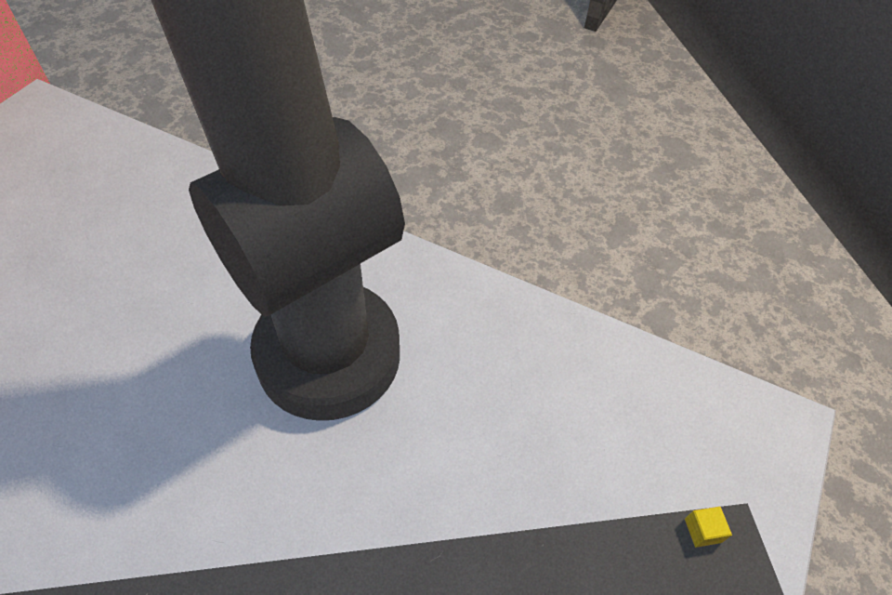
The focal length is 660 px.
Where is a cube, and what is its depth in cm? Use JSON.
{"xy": [708, 526], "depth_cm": 47.2}
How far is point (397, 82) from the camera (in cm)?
203.7
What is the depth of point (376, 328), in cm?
54.6
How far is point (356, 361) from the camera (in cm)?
52.8
